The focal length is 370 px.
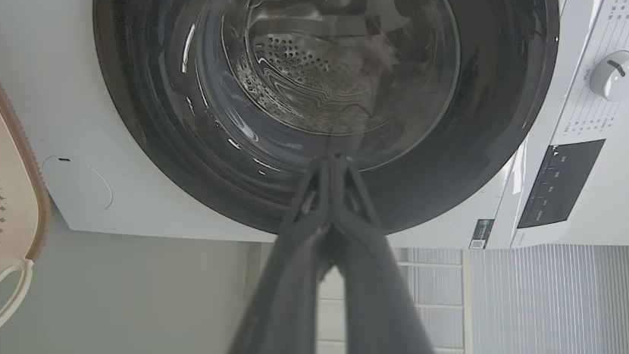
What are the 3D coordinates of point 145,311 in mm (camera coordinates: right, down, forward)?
(-424, 338, 988)

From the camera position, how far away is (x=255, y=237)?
24.97 inches

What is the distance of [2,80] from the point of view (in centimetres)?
49.1

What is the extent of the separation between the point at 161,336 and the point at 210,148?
2.618ft

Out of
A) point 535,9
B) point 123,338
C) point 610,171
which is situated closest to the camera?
point 535,9

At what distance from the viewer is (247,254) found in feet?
6.096

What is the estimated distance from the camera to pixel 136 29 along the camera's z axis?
40.0cm

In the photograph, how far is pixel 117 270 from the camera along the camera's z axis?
0.870 metres

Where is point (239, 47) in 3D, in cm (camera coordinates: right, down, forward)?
(-9.9, -16.9, 48.2)

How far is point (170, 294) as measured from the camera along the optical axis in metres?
1.108

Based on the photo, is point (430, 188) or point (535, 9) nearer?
point (535, 9)

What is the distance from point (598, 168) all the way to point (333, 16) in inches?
17.31

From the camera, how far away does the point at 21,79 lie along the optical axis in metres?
0.486

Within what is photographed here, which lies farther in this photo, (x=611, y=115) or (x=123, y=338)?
(x=123, y=338)

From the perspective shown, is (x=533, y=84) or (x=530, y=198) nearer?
(x=533, y=84)

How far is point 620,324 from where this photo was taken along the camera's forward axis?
1.716m

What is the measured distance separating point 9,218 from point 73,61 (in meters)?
0.203

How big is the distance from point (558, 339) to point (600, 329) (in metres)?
0.203

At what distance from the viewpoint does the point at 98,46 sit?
0.413 m

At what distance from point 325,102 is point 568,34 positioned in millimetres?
304

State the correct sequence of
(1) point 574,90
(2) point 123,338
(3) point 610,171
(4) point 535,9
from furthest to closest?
(2) point 123,338 → (3) point 610,171 → (1) point 574,90 → (4) point 535,9

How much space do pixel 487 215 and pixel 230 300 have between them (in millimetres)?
1299

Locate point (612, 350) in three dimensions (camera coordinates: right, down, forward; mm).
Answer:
(1419, 834, 1717)
